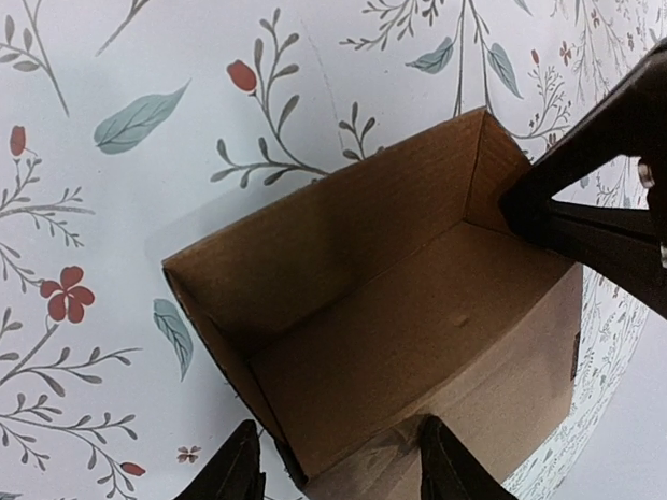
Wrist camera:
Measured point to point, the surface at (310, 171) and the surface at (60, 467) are 154 mm apart.
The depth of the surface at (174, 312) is 110 mm.
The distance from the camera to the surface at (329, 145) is 118 mm.
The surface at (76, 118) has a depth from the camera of 81 mm.
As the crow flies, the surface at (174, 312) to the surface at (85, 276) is 31 mm.
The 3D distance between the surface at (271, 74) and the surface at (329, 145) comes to 30 mm.
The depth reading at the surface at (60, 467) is 102 mm.
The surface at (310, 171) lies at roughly 118 mm from the camera.
